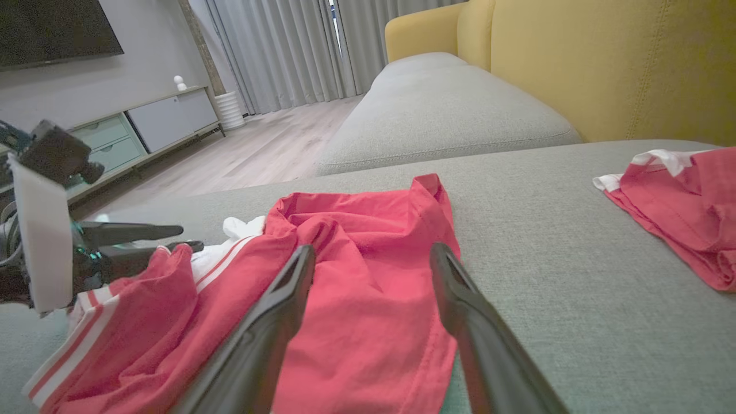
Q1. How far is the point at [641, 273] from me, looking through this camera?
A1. 17 centimeters

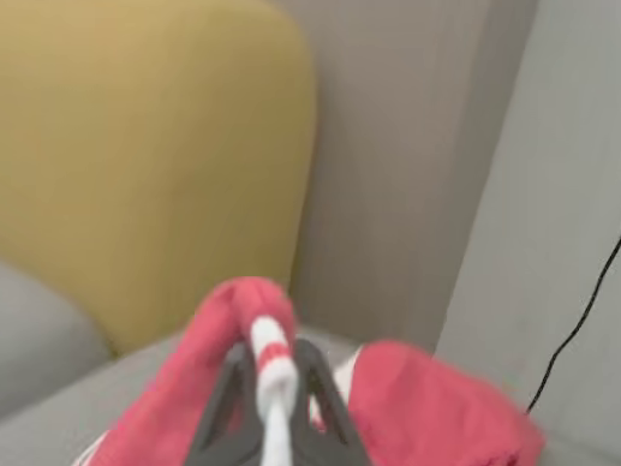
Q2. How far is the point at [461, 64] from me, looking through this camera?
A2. 73 centimeters

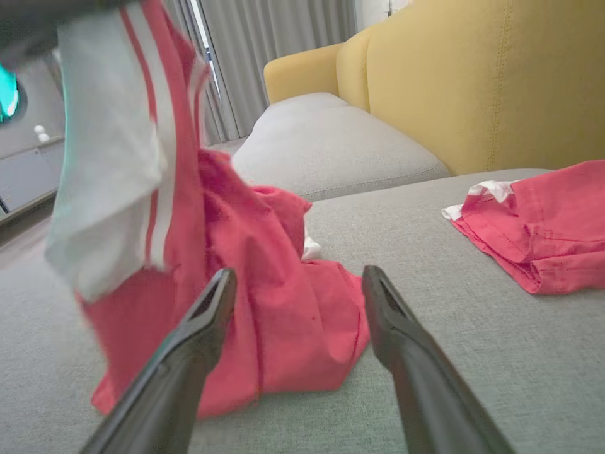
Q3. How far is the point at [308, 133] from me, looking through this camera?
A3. 96 centimeters

